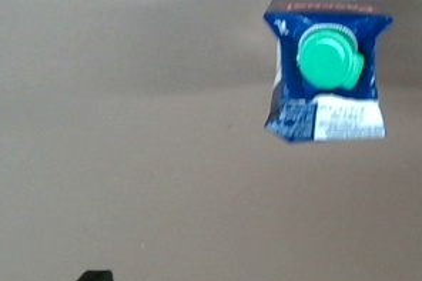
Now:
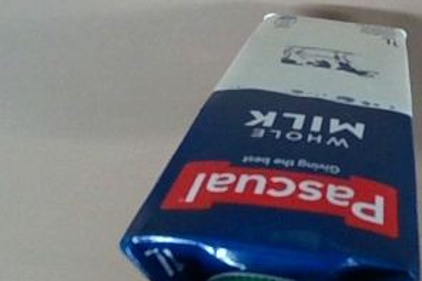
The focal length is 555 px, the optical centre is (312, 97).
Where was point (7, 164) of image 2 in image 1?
[39, 137]
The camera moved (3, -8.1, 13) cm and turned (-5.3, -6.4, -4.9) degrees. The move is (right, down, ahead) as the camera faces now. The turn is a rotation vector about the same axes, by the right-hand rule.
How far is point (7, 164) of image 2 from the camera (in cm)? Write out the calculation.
Same point in image 1: (39, 137)
Lens distortion: small
Corrected for the turn = (39, 137) rotated by (5.3, 6.4, 4.9) degrees = (112, 65)
Parallax in x = 112 - 7 = 105 px
Pixels from centre = 112 - 312 = -200 px
Depth = (focal length × move right - pixels from centre × move ahead) / parallax = (555 × 3 - (-200) × 13) / 105 = (1665 - (-2600)) / 105 = 4265 / 105 = 40.6 cm
